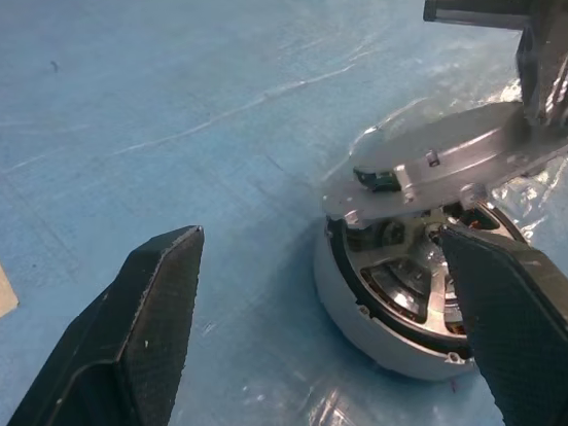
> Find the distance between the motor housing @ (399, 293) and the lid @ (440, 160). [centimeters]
5.5 cm.
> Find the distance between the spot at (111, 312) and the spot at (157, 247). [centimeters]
1.9 cm.
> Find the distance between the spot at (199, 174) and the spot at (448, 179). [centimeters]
13.2 cm.
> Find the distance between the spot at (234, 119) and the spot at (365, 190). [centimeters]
12.6 cm.
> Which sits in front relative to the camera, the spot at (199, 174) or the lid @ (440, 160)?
The lid @ (440, 160).
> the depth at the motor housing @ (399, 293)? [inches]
6.0 in.
